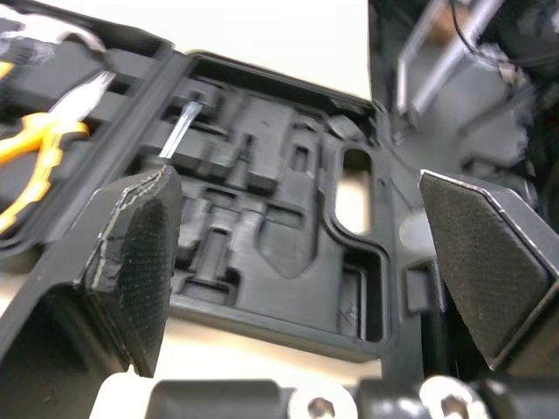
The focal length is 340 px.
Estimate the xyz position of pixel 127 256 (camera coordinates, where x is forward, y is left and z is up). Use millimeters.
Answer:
(61, 27, -9)

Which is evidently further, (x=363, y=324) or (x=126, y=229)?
(x=363, y=324)

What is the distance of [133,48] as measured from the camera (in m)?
0.31

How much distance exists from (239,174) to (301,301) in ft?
0.35

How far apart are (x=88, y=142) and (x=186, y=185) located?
0.217 feet

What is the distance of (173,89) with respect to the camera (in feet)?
0.90

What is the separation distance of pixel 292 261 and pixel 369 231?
0.06m

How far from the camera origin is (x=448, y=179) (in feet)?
0.28

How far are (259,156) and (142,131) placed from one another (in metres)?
0.09

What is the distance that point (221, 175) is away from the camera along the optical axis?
24.6cm

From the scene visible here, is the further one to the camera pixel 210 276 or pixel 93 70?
pixel 93 70

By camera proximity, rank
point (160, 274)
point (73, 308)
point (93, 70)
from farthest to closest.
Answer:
point (93, 70), point (160, 274), point (73, 308)

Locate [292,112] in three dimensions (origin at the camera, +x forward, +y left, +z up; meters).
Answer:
(0.311, -0.011, 0.087)

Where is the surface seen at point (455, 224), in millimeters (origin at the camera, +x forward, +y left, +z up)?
(82, -42, -4)

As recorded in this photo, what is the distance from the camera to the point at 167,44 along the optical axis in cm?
31.1

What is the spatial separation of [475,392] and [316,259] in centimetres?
16.2

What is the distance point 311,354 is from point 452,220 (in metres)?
0.14

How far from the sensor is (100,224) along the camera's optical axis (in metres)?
0.06

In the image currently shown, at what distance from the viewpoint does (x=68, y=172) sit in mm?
199

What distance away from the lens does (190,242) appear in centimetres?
20.5

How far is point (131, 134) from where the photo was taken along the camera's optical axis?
231 millimetres

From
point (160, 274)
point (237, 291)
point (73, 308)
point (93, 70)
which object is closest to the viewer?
point (73, 308)

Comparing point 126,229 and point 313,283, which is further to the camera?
point 313,283
